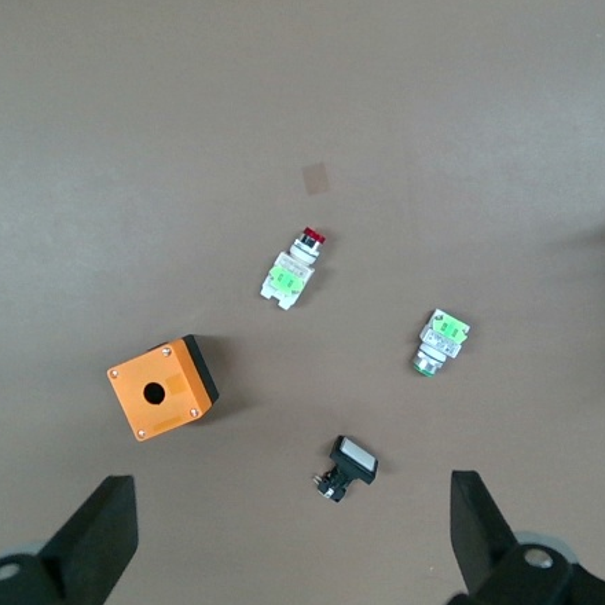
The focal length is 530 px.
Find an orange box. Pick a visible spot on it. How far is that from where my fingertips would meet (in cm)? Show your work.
Where the fingertips would meet: at (296, 485), depth ≈ 16.4 cm
Orange box: at (165, 388), depth ≈ 50.5 cm
Forward = object depth - fingertip depth = 50.5 - 16.4 = 34.1 cm
Right of the fingertips ≈ -14.6 cm
Down from the fingertips ≈ 3.7 cm
Distance = sqrt(forward^2 + right^2 + down^2) = sqrt(34.1^2 + (-14.6)^2 + 3.7^2) = 37.3 cm
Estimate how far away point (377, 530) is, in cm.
57.1
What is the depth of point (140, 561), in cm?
59.1
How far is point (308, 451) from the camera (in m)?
0.57
